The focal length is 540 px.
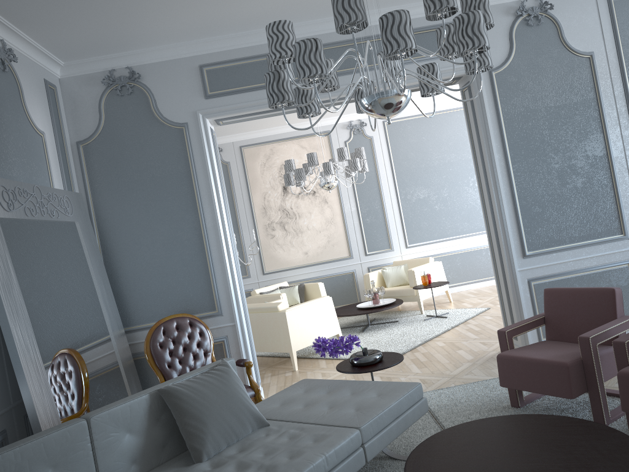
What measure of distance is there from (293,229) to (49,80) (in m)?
4.30

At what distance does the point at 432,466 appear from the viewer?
2.14m

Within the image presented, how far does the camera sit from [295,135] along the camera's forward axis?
7.69 m

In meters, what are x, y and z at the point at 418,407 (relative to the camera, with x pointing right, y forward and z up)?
(0.51, 2.71, -0.90)

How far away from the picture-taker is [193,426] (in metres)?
2.29

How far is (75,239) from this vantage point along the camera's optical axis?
3.57 metres

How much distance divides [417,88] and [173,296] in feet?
8.10

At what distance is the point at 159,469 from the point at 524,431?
1540 mm

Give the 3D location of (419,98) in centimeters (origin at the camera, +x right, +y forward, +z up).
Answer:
(144, 746, 175)

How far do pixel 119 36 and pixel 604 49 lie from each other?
11.6 feet

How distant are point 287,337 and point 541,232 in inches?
93.4

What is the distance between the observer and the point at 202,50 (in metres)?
4.02

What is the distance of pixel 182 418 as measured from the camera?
7.56ft

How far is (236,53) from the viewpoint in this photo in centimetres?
404

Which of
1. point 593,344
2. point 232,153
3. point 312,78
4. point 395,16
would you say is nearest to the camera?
point 395,16

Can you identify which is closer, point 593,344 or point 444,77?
point 593,344

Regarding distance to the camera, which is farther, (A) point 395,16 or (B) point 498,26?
(B) point 498,26

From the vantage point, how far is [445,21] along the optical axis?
4097 millimetres

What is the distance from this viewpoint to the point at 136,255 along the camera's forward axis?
3.99 metres

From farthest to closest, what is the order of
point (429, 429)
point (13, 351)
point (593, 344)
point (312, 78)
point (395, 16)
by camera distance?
1. point (429, 429)
2. point (593, 344)
3. point (13, 351)
4. point (312, 78)
5. point (395, 16)

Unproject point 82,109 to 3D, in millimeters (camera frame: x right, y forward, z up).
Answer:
(-1703, 3989, 859)

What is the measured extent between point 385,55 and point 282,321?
3.52 meters

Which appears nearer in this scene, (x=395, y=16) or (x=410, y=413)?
(x=395, y=16)
